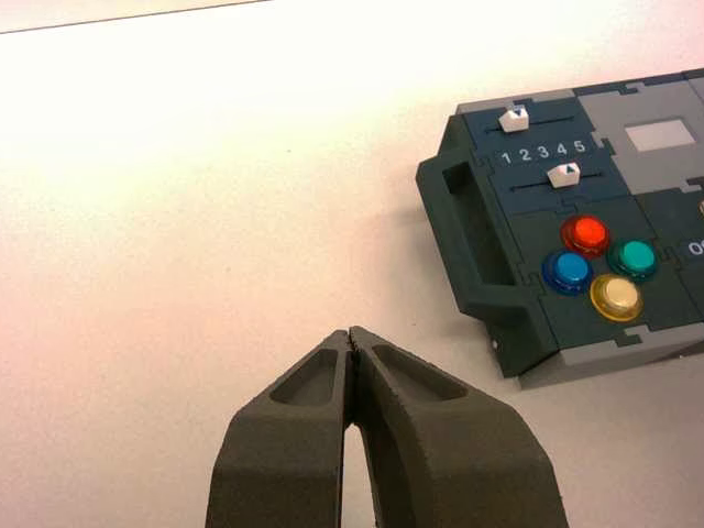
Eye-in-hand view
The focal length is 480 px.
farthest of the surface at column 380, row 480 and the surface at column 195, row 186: The surface at column 195, row 186.
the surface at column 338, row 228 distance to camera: 436 millimetres.
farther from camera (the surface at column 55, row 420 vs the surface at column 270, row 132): The surface at column 270, row 132.
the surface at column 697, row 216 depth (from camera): 355 millimetres.
